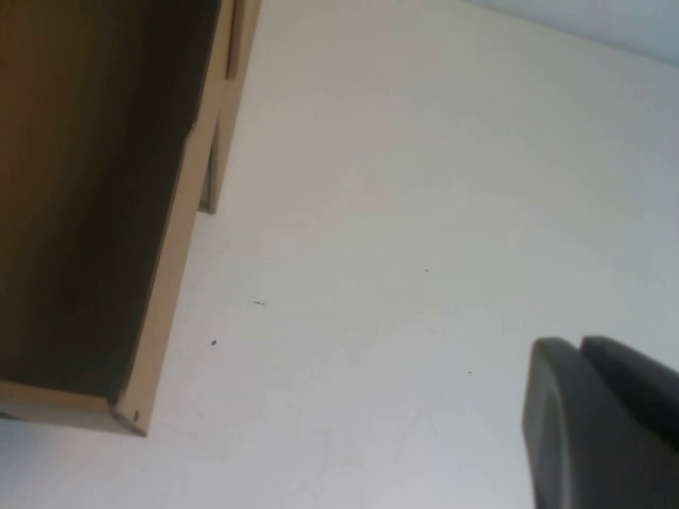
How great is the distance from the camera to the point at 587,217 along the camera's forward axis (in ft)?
1.97

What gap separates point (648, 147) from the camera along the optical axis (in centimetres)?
66.7

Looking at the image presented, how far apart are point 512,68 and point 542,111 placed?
6.4 centimetres

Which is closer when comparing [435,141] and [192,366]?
[192,366]

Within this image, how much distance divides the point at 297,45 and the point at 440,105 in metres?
0.16

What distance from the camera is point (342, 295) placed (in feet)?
1.68

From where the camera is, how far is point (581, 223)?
23.52 inches

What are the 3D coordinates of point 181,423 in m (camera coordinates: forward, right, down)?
(0.437, -0.101, 0.110)

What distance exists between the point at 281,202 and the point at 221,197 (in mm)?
51

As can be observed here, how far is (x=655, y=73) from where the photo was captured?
0.73 m

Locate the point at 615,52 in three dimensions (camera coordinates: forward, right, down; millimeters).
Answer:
(741, 326, -240)

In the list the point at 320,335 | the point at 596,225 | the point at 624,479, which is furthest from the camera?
the point at 596,225

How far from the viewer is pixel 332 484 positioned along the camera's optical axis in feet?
1.42

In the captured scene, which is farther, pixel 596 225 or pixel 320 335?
pixel 596 225

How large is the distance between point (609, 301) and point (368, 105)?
28.5 centimetres

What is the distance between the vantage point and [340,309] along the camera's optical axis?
1.655 feet

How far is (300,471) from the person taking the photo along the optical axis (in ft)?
1.43
